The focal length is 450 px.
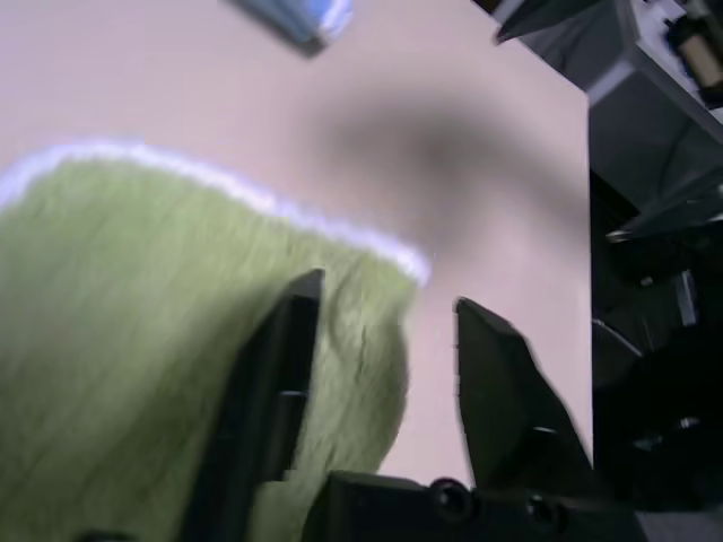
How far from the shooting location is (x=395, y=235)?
280 millimetres

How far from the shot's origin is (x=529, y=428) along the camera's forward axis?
0.264 feet

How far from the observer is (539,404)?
0.280ft

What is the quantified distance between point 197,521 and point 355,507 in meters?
0.02

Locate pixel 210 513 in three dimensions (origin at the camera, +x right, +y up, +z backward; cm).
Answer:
(-2.0, -3.2, -6.0)

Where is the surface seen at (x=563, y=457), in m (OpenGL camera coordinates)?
(0.035, -0.032, -0.077)

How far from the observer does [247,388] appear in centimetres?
8.2

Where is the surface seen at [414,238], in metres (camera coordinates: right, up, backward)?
(0.034, 0.022, -0.287)

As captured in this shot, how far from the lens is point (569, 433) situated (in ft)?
0.26

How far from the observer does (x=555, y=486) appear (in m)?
0.08

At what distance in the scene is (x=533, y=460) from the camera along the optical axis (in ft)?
0.27

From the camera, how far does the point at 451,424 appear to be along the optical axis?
0.22 metres

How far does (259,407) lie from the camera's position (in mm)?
79
